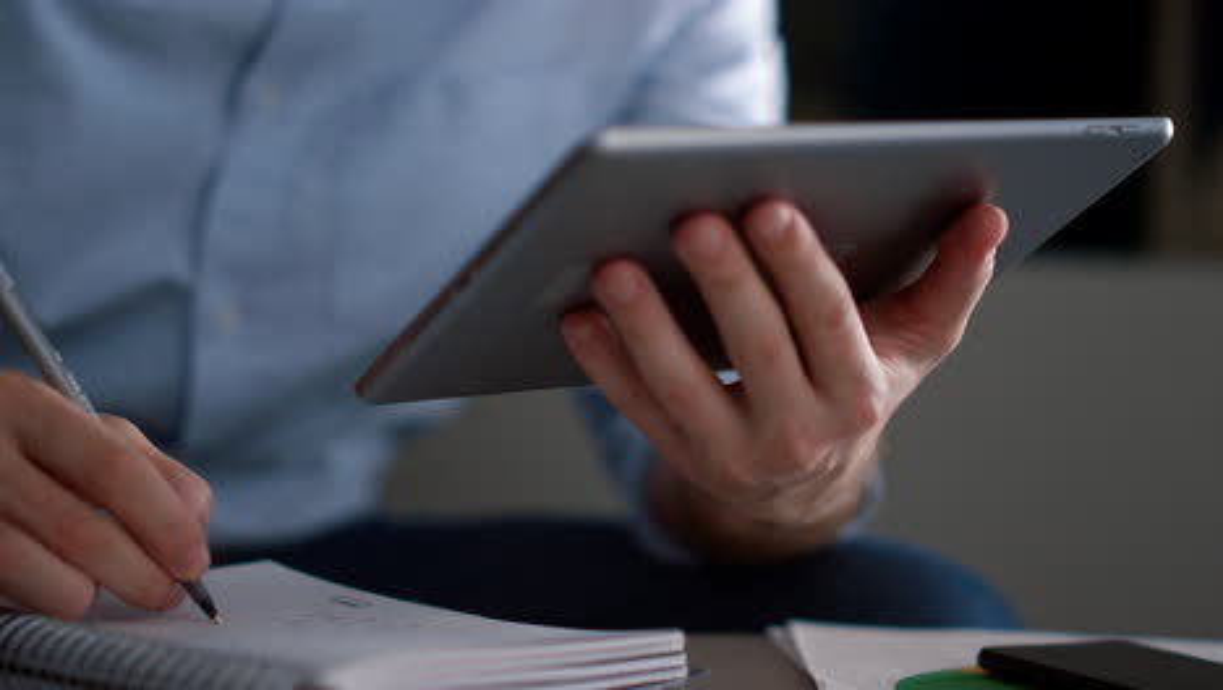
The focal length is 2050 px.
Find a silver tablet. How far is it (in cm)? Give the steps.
Location: (735, 173)
Endpoints: (359, 385), (1158, 118)
Apparent size = √((1158 − 359)² + (385 − 118)²) = 842 px
Actual size ≈ 25.5 cm
Distance = focal length × actual size / apparent size = 2050 × 25.5 / 842 = 62.1 cm
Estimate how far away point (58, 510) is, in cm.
62.4
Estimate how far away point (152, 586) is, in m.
0.623
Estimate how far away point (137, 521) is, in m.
0.615
